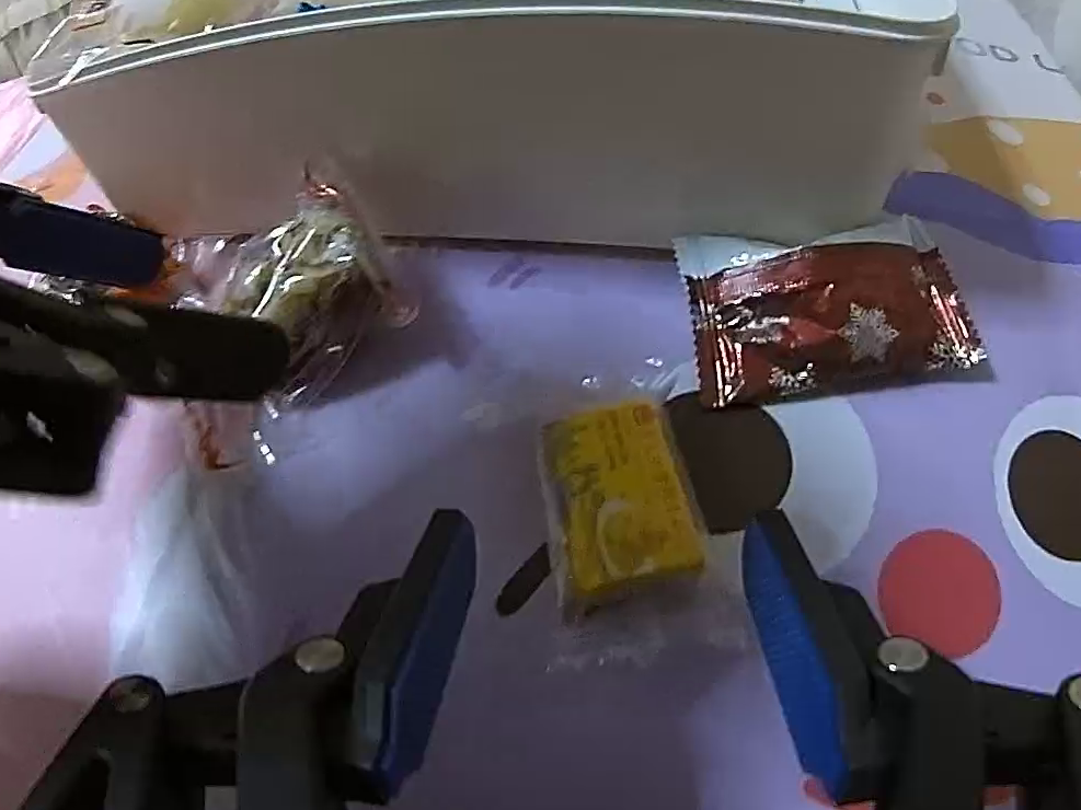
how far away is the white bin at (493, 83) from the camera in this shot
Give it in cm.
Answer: 15.5 centimetres
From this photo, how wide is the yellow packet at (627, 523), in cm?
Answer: 2.9 centimetres
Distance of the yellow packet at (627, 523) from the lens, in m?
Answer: 0.132 metres
